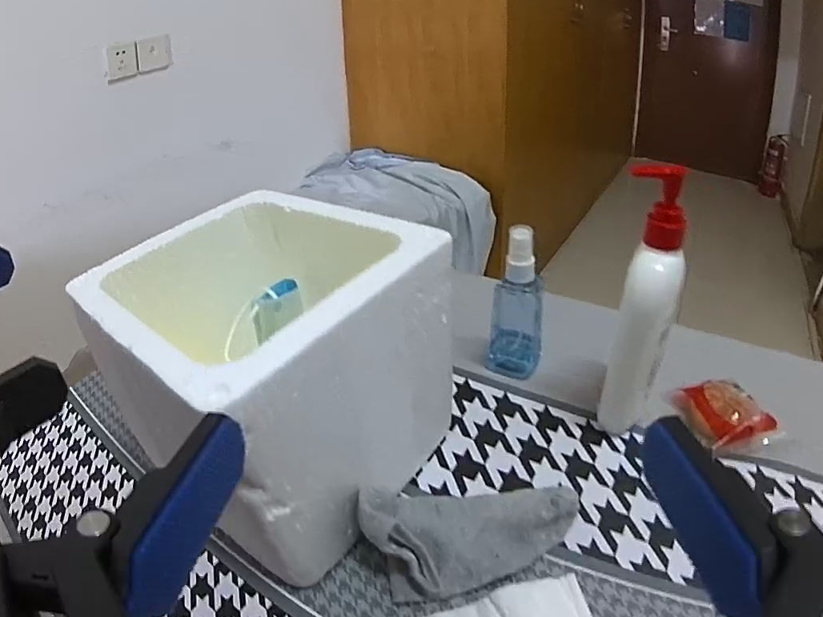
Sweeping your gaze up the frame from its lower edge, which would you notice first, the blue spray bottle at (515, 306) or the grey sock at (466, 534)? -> the grey sock
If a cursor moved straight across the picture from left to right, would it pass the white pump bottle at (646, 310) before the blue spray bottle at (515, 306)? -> no
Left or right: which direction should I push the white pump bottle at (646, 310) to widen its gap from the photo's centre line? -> right
